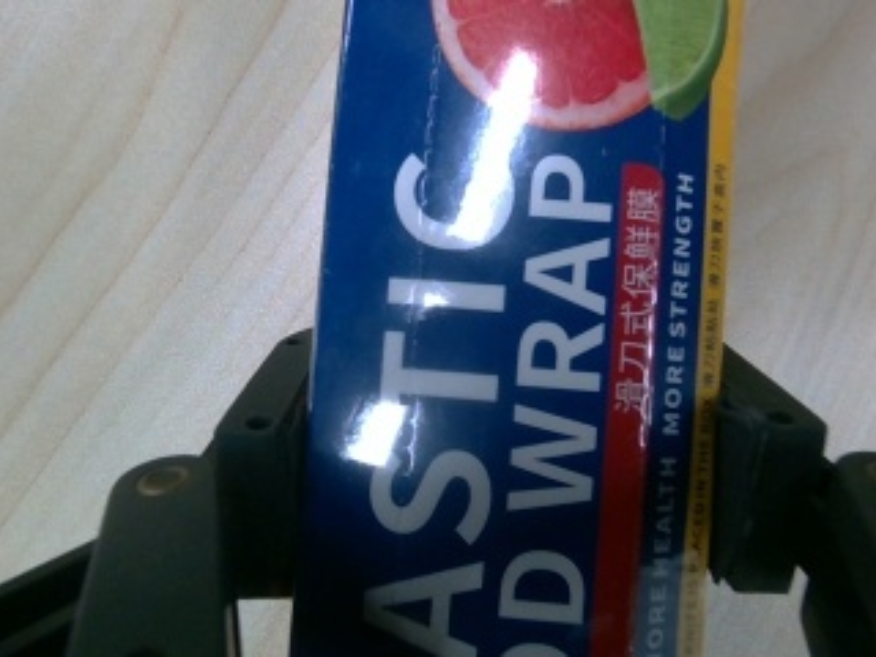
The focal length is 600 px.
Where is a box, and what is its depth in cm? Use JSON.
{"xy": [513, 343], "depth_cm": 7.0}
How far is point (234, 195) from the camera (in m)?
0.120
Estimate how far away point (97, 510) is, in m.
0.118
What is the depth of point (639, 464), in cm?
7.0
